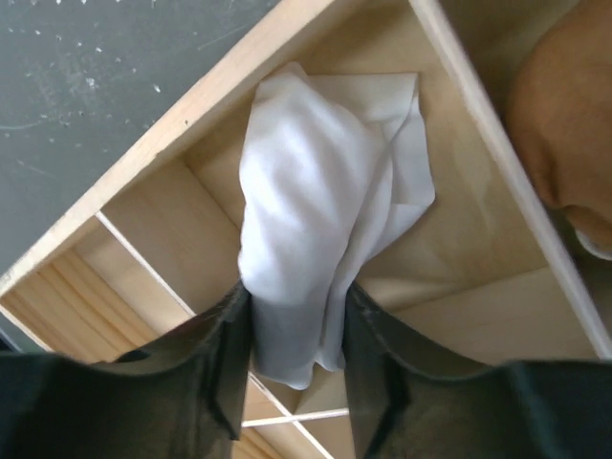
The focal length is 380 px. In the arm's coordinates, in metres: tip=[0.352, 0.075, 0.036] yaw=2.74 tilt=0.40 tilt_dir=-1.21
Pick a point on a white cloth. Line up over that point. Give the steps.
White cloth: pixel (337, 182)
Going straight down, the gripper lands at: (296, 283)
Offset right in the picture ~ 0.016 m
Offset up in the picture ~ 0.055 m
Picture right, in the arm's axes = (cos(yaw), sin(yaw)) = (cos(2.74), sin(2.74)) = (-0.920, 0.391)
Picture up, in the arm's axes = (-sin(yaw), cos(yaw)) = (-0.391, -0.920)
Move = offset right * picture right + offset up * picture up = 0.016 * (-0.920, 0.391) + 0.055 * (-0.391, -0.920) = (-0.036, -0.044) m
Target = tip + move = (0.352, 0.075) + (-0.036, -0.044) = (0.316, 0.031) m
Distance to move = sqrt((-0.036)**2 + (-0.044)**2) = 0.057 m
Lined up already (within 0.02 m)? 0.057 >= 0.02, so no
